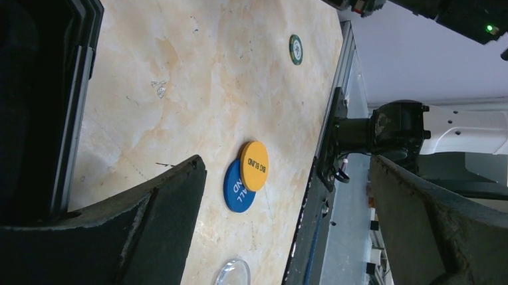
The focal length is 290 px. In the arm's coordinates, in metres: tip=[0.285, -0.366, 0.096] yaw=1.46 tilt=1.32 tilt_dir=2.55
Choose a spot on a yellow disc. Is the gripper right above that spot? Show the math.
Yellow disc: at (255, 155)
Spot straight below the gripper: (171, 164)
Offset right in the image ~ 0.094 m
Offset up in the image ~ 0.011 m
Image right, in the arm's axes = (cos(yaw), sin(yaw)) = (cos(1.46), sin(1.46)) = (0.111, 0.994)
Image up, in the arm's axes = (-sin(yaw), cos(yaw)) = (-0.994, 0.111)
Move = offset right * image right + offset up * image up = 0.094 * (0.111, 0.994) + 0.011 * (-0.994, 0.111) = (0.000, 0.095) m
Target = tip + move = (0.285, -0.366) + (0.000, 0.095) = (0.285, -0.271) m
Distance to move = sqrt(0.000**2 + 0.095**2) = 0.095 m
Lined up (within 0.02 m)? 0.095 >= 0.02, so no
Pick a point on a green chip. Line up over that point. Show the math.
Green chip: at (296, 49)
Spot straight below the gripper: (171, 164)
Offset right in the image ~ 0.191 m
Offset up in the image ~ 0.156 m
Image right, in the arm's axes = (cos(yaw), sin(yaw)) = (cos(1.46), sin(1.46)) = (0.111, 0.994)
Image up, in the arm's axes = (-sin(yaw), cos(yaw)) = (-0.994, 0.111)
Move = offset right * image right + offset up * image up = 0.191 * (0.111, 0.994) + 0.156 * (-0.994, 0.111) = (-0.134, 0.207) m
Target = tip + move = (0.285, -0.366) + (-0.134, 0.207) = (0.151, -0.159) m
Distance to move = sqrt((-0.134)**2 + 0.207**2) = 0.247 m
Lined up before the move (within 0.02 m)? 0.247 >= 0.02, so no
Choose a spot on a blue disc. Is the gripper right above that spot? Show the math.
Blue disc: at (239, 196)
Spot straight below the gripper: (171, 164)
Offset right in the image ~ 0.077 m
Offset up in the image ~ -0.027 m
Image right, in the arm's axes = (cos(yaw), sin(yaw)) = (cos(1.46), sin(1.46)) = (0.111, 0.994)
Image up, in the arm's axes = (-sin(yaw), cos(yaw)) = (-0.994, 0.111)
Move = offset right * image right + offset up * image up = 0.077 * (0.111, 0.994) + (-0.027) * (-0.994, 0.111) = (0.035, 0.074) m
Target = tip + move = (0.285, -0.366) + (0.035, 0.074) = (0.320, -0.292) m
Distance to move = sqrt(0.035**2 + 0.074**2) = 0.082 m
Lined up (within 0.02 m)? 0.082 >= 0.02, so no
